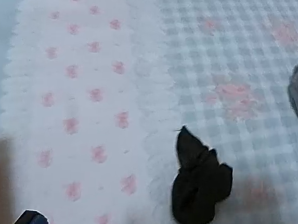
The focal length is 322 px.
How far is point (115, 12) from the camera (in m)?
0.332
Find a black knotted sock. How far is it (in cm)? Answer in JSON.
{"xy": [199, 188], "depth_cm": 21.7}
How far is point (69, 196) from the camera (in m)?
0.232
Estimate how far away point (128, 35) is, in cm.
31.6
